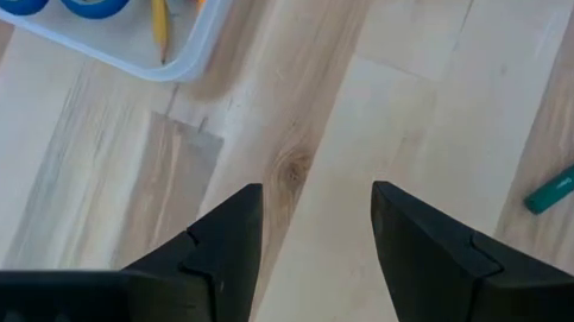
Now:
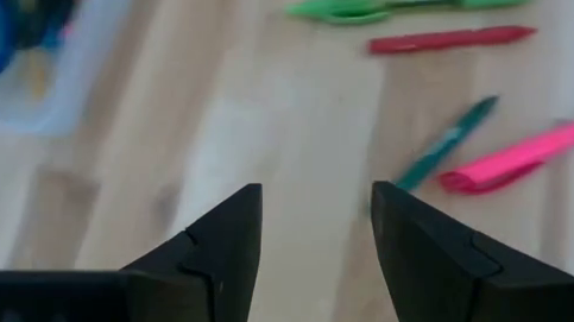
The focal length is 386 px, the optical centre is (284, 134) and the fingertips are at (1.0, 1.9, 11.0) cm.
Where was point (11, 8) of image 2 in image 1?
out of view
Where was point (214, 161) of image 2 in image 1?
[351, 127]
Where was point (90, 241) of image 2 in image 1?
[208, 203]
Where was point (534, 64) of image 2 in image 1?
out of view
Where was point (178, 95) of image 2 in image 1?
[316, 49]
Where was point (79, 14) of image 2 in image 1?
out of view
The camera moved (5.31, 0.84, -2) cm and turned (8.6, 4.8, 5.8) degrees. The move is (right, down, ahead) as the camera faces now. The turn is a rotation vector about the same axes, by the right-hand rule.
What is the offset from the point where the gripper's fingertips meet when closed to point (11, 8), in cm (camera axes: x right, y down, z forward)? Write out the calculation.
Match in image 1: out of view, so can't triangulate
Estimated depth ≈ 20.6 cm
Right of the camera ≈ -14.8 cm
Down from the camera ≈ -6.8 cm
Offset = (right, down, depth) - fingertips = (-14.8, -6.8, 20.6) - (1.0, 1.9, 11.0) = (-15.8, -8.7, 9.6) cm
Would closing now pinch that exact spot? no
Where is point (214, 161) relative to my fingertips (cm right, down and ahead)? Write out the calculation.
Match in image 1: (351, 127)
Lens distortion: small
Corrected for the turn = (351, 127) rotated by (-8.6, -4.8, -5.8) degrees = (320, 180)
Disparity in x = 320 - 214 = 106 px
Pixels from centre = 320 - 284 = 36 px
Depth = (focal length * move right - pixels from centre * move ahead) / disparity = (386 * 5.31 - 36 * (-2)) / 106 = (2049.66 - (-72)) / 106 = 2121.66 / 106 = 20.0 cm
Right of the camera = (x - centre x) * depth / focal length = (214 - 284) * 20.0 / 386 = -3.6 cm
Down from the camera = (y - centre y) * depth / focal length = (161 - 134) * 20.0 / 386 = 1.4 cm
Offset = (right, down, depth) - fingertips = (-3.6, 1.4, 20.0) - (1.0, 1.9, 11.0) = (-4.6, -0.5, 9.0) cm
Would closing now pinch that exact spot? no
